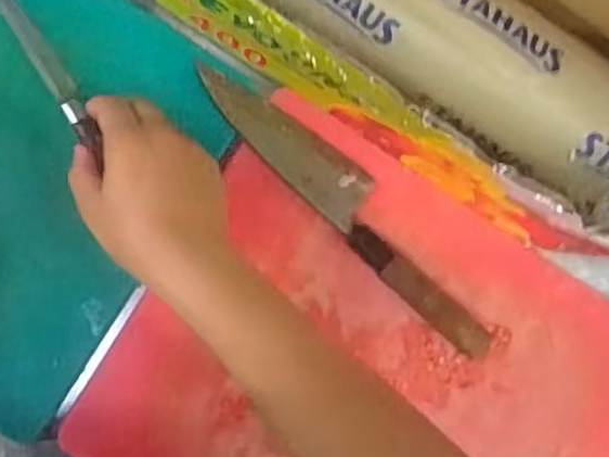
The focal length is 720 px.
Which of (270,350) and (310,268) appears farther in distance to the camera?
(310,268)

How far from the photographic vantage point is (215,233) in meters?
0.424

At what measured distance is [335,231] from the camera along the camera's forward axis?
52.4 cm

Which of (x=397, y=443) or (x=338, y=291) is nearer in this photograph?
(x=397, y=443)

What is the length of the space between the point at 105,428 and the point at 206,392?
74 millimetres

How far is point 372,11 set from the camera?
1.474 feet

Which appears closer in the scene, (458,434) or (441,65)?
(441,65)

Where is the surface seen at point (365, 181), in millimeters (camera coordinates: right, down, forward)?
(43, -35, 527)

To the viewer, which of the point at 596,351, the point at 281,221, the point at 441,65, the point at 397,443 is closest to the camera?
the point at 397,443

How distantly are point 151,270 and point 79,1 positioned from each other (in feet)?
0.689

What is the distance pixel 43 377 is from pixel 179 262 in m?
0.159

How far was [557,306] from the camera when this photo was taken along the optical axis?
0.571 m

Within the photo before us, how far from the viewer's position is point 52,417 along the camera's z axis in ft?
1.650

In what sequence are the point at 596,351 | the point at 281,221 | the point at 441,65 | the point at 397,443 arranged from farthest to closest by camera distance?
the point at 596,351 > the point at 281,221 > the point at 441,65 > the point at 397,443

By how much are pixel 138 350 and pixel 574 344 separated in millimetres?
329

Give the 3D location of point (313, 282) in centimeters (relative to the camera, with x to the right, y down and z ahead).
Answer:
(0.5, 3.8, 52.4)

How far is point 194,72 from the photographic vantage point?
0.505m

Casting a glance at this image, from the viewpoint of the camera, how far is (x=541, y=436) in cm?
56.2

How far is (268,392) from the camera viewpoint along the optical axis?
0.412 meters

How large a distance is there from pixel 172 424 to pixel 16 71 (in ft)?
0.891

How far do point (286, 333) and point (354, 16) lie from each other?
0.203 meters

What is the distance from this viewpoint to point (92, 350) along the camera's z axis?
1.661 feet

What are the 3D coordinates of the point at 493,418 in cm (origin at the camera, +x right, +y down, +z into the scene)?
(13.7, 13.8, 55.6)
